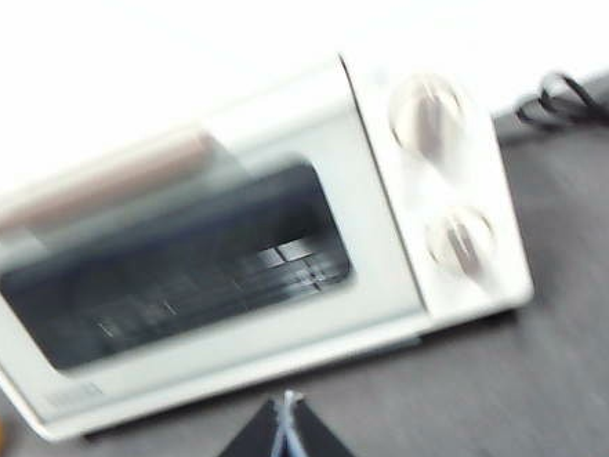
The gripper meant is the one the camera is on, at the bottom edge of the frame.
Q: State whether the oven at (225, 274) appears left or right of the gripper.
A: In this image, the oven at (225, 274) sits on the gripper's left.
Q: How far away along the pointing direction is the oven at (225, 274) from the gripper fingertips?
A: Along where the gripper points, the separation between its tips and the oven at (225, 274) is 0.261m.
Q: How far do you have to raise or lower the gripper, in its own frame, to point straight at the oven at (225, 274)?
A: The TCP, moving up or down in the gripper's frame to center on the oven at (225, 274), needs to go 0.058m down.
